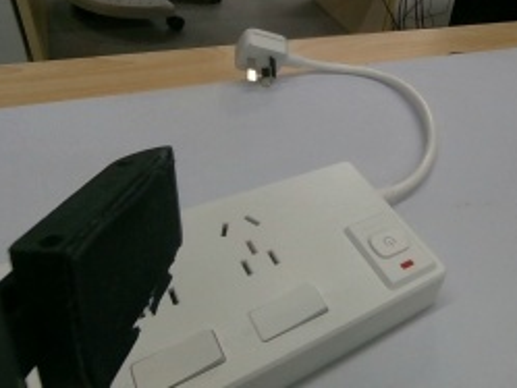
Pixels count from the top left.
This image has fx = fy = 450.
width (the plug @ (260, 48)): 0.035 m
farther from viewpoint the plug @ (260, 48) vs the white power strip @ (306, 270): the plug
